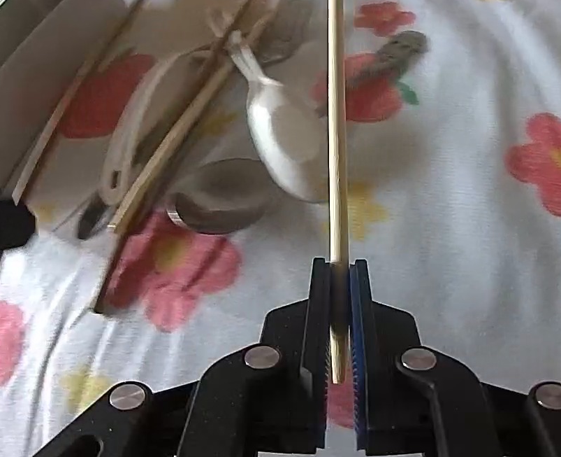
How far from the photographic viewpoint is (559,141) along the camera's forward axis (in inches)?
6.46

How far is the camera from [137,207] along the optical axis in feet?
0.65

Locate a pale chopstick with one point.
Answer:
(335, 60)

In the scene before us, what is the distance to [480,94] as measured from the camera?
0.19m

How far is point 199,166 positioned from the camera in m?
0.21

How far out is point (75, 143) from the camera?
9.57 inches

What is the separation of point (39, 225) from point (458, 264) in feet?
0.71

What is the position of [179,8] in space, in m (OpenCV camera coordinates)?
(-0.071, -0.142, 0.252)

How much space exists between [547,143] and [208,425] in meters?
0.18

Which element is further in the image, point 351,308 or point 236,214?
point 236,214

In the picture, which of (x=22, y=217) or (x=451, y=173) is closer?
(x=22, y=217)

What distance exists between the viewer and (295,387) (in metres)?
0.08

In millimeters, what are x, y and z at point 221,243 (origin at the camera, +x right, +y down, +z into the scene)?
(-26, 7, 185)

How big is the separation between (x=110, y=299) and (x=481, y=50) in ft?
0.74

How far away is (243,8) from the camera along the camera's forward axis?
238mm

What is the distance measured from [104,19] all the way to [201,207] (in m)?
0.21

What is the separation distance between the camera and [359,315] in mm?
99

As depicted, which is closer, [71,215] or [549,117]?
[549,117]
